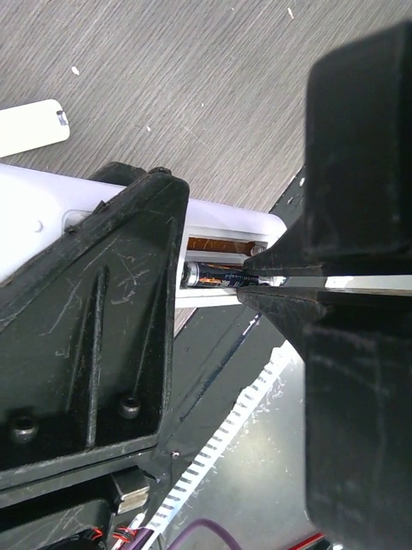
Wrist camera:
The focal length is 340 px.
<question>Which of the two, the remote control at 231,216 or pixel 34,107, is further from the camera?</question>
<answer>pixel 34,107</answer>
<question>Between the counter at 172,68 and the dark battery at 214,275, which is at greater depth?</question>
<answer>the counter</answer>
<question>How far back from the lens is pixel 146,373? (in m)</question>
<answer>around 0.108 m</answer>
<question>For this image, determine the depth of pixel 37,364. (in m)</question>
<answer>around 0.089 m</answer>
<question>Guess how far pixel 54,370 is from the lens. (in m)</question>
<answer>around 0.092 m</answer>
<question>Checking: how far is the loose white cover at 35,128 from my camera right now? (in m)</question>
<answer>around 0.228 m</answer>
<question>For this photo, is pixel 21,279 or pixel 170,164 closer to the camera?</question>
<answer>pixel 21,279</answer>
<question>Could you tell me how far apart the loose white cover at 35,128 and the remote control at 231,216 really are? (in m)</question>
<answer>around 0.178 m</answer>
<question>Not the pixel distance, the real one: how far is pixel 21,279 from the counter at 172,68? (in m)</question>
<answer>around 0.236 m</answer>
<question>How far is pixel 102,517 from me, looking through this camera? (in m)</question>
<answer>around 0.094 m</answer>
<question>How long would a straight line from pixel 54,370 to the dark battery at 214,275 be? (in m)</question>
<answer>around 0.066 m</answer>
